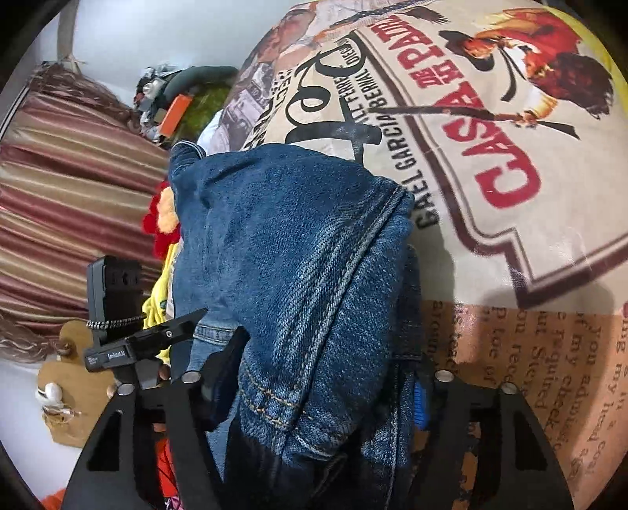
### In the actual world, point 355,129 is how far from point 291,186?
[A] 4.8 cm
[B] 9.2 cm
B

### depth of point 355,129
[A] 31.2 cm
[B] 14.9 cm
B

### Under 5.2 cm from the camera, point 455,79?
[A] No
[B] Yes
A

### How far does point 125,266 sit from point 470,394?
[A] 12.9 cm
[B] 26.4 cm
B

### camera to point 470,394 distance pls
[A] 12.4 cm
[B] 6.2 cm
B

